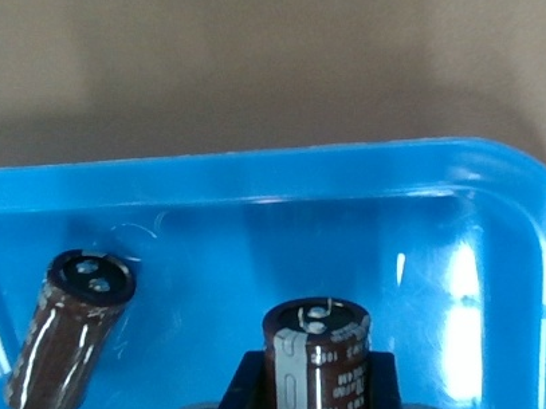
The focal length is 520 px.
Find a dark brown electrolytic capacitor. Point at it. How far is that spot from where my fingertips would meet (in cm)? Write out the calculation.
Where the fingertips would meet: pixel (317, 400), depth ≈ 16.4 cm
Dark brown electrolytic capacitor: pixel (317, 392), depth ≈ 13.0 cm
Forward = object depth − fingertip depth = 13.0 − 16.4 = -3.4 cm
Right of the fingertips ≈ 0.2 cm
Down from the fingertips ≈ -1.5 cm
Distance = √(forward² + right² + down²) = √((-3.4)² + 0.2² + (-1.5)²) = 3.7 cm
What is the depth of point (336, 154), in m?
0.139
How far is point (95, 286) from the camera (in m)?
0.182
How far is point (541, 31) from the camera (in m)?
0.155
